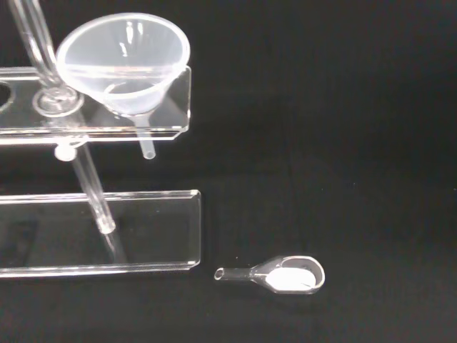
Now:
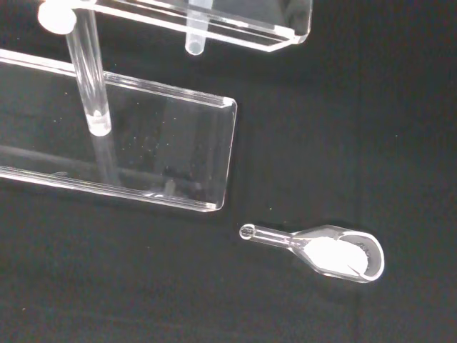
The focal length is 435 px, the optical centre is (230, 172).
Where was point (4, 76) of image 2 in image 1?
[39, 210]
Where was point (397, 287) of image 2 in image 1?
[343, 294]
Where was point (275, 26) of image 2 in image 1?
[172, 126]
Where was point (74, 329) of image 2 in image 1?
out of view
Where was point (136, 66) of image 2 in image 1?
[127, 184]
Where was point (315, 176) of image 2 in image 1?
[266, 228]
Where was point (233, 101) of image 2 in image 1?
[197, 191]
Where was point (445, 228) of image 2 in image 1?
[373, 244]
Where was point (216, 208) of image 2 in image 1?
[195, 264]
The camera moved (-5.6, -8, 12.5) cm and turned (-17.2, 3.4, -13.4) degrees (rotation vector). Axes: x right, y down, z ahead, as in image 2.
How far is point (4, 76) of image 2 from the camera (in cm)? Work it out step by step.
Match in image 1: (39, 210)
Lens distortion: small
Corrected for the turn = (39, 210) rotated by (17.2, -3.4, 13.4) degrees = (12, 26)
Parallax in y = 26 - 76 = -50 px
Pixels from centre = 26 - 172 = -146 px
Depth = (focal length · move down - pixels from centre · move ahead) / parallax = (435 · (-8) - (-146) · 12.5) / (-50) = (-3480 - (-1825)) / (-50) = -1655 / (-50) = 33.1 cm
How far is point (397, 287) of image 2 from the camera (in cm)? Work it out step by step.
Match in image 1: (343, 294)
Lens distortion: small
Corrected for the turn = (343, 294) rotated by (17.2, -3.4, 13.4) degrees = (297, 179)
Parallax in y = 179 - 287 = -108 px
Pixels from centre = 179 - 172 = 7 px
Depth = (focal length · move down - pixels from centre · move ahead) / parallax = (435 · (-8) - 7 · 12.5) / (-108) = (-3480 - 87.5) / (-108) = -3567.5 / (-108) = 33.0 cm
